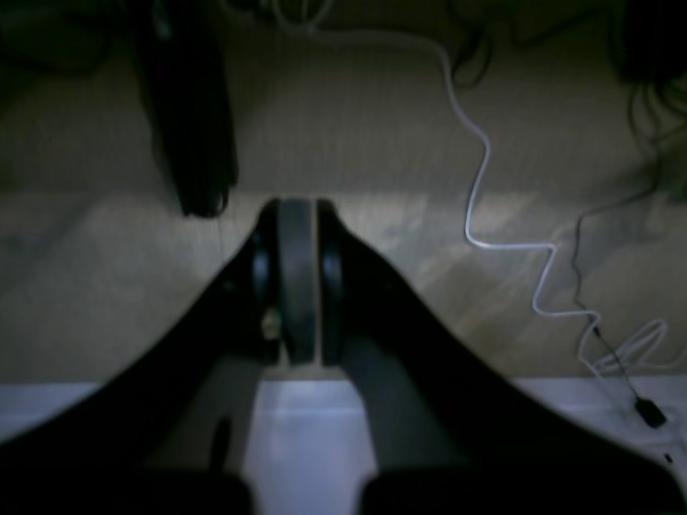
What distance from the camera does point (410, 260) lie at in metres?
0.689

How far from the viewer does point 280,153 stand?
0.534m

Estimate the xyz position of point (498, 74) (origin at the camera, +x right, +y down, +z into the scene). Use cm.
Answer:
(19.1, -22.8, 50.5)

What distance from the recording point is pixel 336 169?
1.843 feet

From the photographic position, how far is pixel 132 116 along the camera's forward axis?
1.569 feet

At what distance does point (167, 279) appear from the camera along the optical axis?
2.132 ft

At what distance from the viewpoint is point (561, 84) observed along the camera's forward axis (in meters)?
0.525

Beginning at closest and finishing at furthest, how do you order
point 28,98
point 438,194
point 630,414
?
1. point 28,98
2. point 438,194
3. point 630,414

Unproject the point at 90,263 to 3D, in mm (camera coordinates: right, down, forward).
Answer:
(-416, 10, 610)

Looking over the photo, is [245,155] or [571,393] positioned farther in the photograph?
[571,393]

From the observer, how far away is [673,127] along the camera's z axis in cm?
58.6

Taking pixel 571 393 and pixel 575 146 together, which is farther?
pixel 571 393

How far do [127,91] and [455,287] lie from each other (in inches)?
23.88

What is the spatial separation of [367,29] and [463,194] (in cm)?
28.1

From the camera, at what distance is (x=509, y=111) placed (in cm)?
53.8

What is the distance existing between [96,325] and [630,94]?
36.18 inches

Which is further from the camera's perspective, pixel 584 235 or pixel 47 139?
pixel 584 235

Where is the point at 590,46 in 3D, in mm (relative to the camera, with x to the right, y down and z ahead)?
(298, -255, 498)

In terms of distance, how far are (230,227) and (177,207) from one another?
0.084m

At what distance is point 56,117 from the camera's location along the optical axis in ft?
1.524

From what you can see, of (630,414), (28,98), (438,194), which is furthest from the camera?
(630,414)

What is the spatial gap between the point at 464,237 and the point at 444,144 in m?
0.176

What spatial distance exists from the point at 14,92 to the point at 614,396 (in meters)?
1.346
